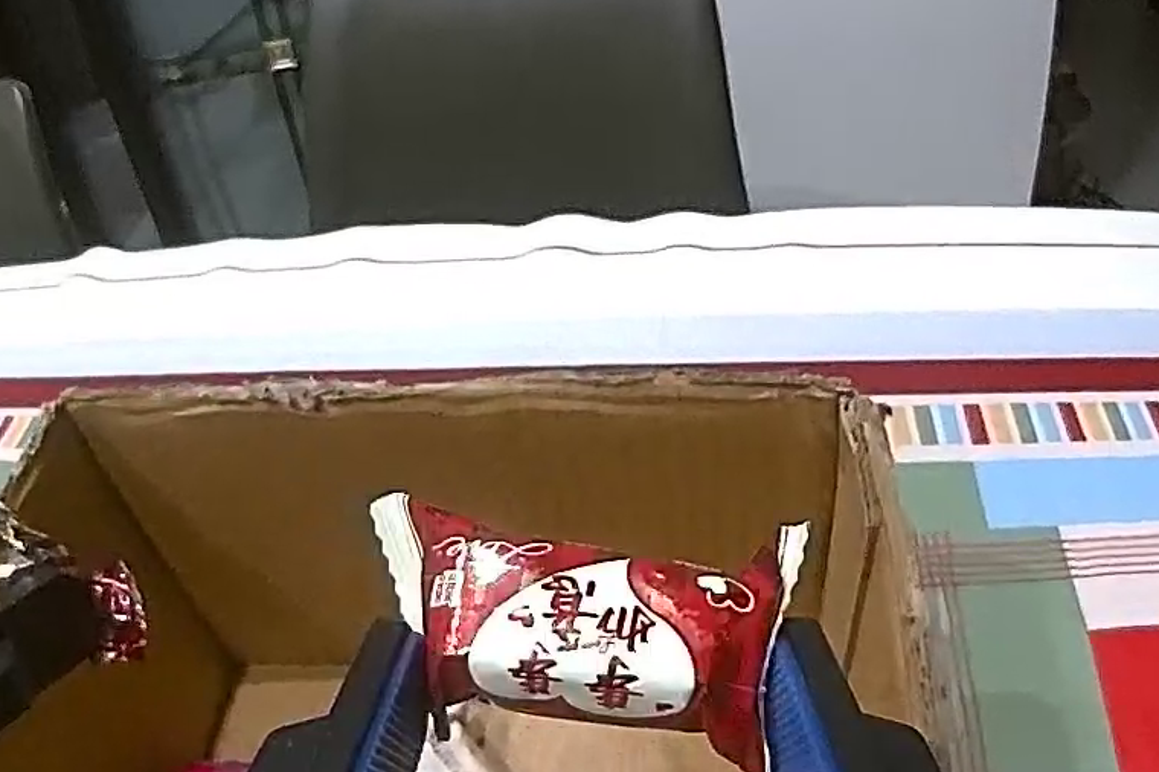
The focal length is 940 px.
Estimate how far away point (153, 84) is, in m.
1.480
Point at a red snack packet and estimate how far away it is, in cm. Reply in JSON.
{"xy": [548, 629], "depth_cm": 11.1}
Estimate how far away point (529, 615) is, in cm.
11.2
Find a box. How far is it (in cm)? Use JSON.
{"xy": [235, 498], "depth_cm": 27.1}
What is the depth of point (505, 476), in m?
0.252
